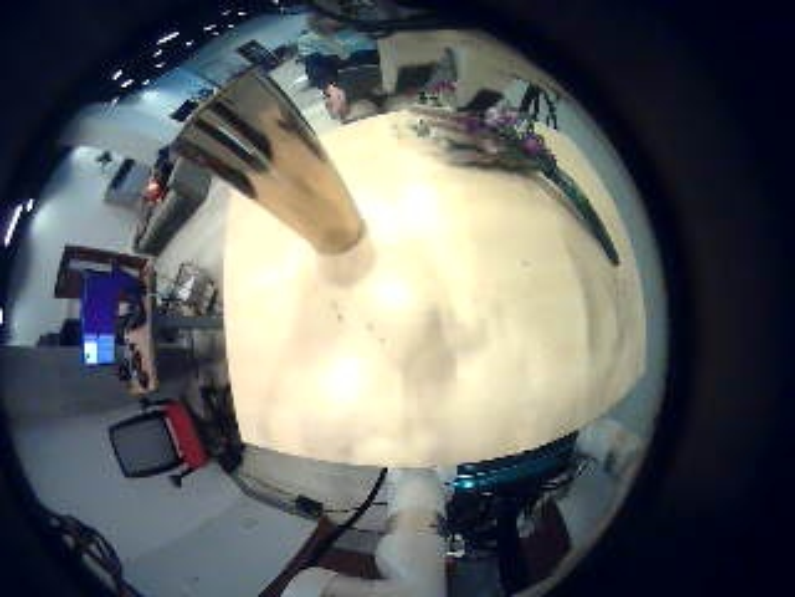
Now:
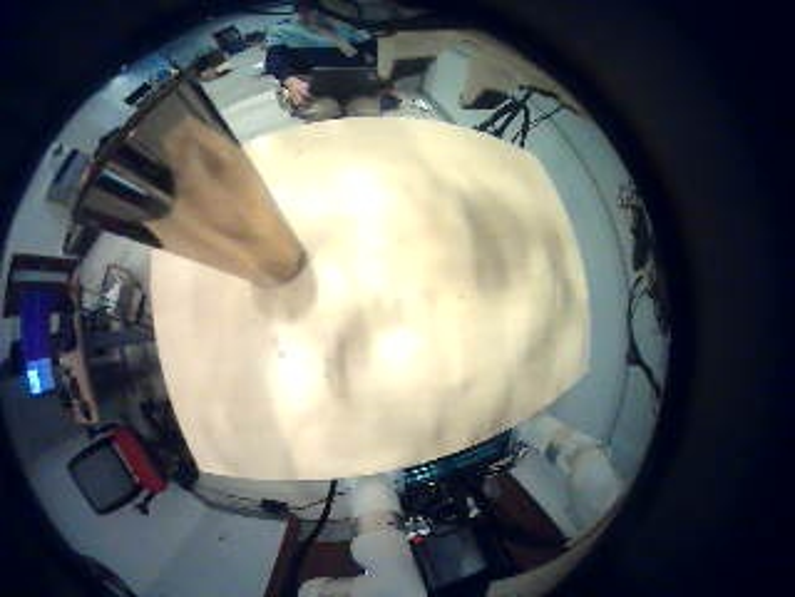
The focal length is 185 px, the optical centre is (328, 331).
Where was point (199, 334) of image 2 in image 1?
[266, 304]
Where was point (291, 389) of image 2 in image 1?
[347, 357]
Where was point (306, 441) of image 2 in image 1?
[356, 417]
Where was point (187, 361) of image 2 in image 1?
[252, 330]
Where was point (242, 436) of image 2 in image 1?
[292, 406]
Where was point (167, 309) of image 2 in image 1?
[239, 284]
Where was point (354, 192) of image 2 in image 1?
[407, 174]
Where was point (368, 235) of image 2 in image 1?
[425, 208]
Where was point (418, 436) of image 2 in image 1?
[480, 427]
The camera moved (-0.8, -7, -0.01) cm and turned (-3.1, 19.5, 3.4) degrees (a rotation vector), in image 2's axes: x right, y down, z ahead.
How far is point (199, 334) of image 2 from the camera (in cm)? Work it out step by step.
In image 1: (266, 304)
Lens distortion: too large to triangulate
Estimated depth ≈ 30.9 cm
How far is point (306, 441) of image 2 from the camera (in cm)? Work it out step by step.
In image 1: (356, 417)
Lens distortion: too large to triangulate
Estimated depth ≈ 30.7 cm
